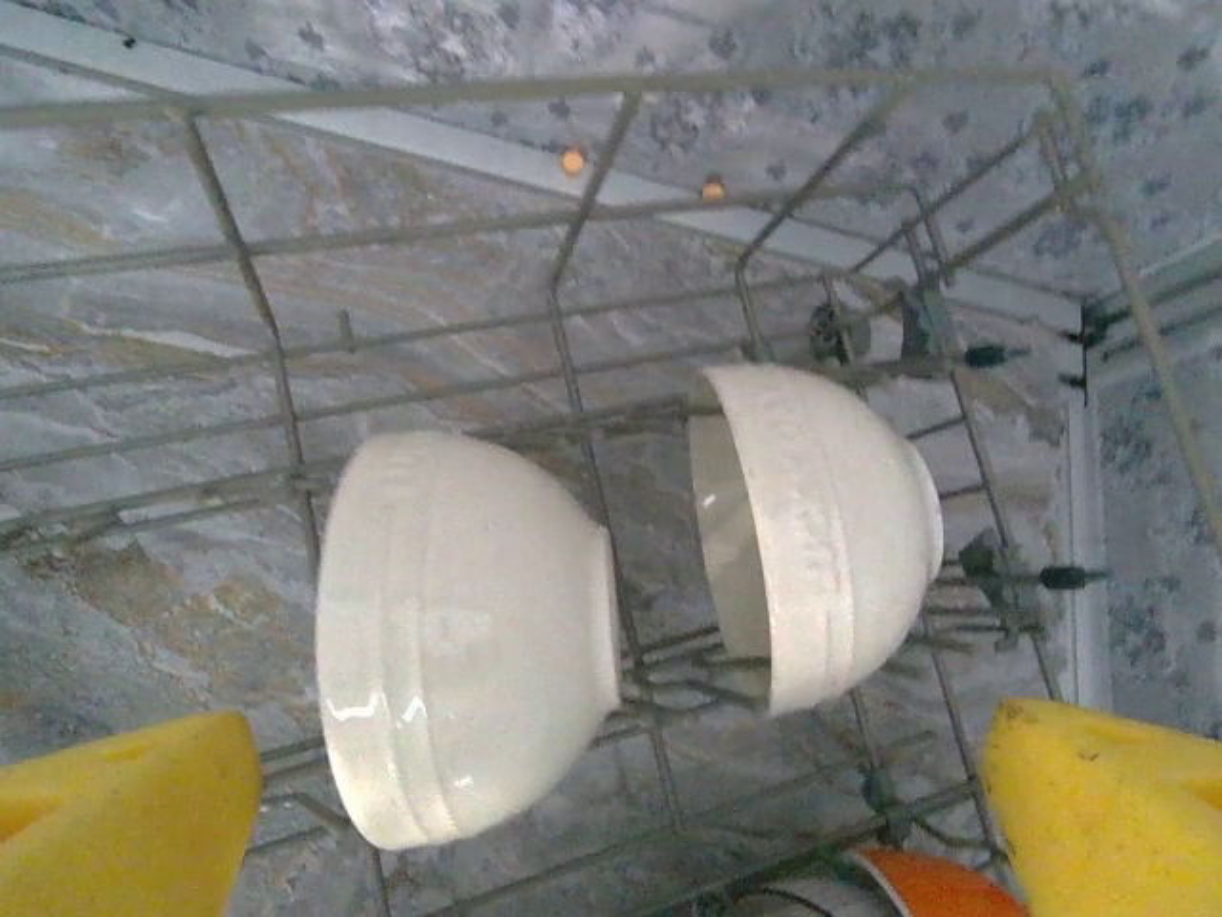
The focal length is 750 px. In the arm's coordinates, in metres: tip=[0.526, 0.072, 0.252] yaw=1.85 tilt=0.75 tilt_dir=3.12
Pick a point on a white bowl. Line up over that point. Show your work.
White bowl: pixel (468, 654)
Spot straight below the gripper: (525, 709)
Offset right in the image ~ -0.014 m
Offset up in the image ~ 0.012 m
Image right, in the arm's axes = (cos(yaw), sin(yaw)) = (cos(1.85), sin(1.85)) = (-0.276, 0.961)
Image up, in the arm's axes = (-sin(yaw), cos(yaw)) = (-0.961, -0.276)
Move = offset right * image right + offset up * image up = -0.014 * (-0.276, 0.961) + 0.012 * (-0.961, -0.276) = (-0.008, -0.017) m
Target = tip + move = (0.526, 0.072) + (-0.008, -0.017) = (0.518, 0.055) m
Length of the move = sqrt((-0.008)**2 + (-0.017)**2) = 0.019 m
Already lined up (within 0.02 m)? 0.019 < 0.02, so yes
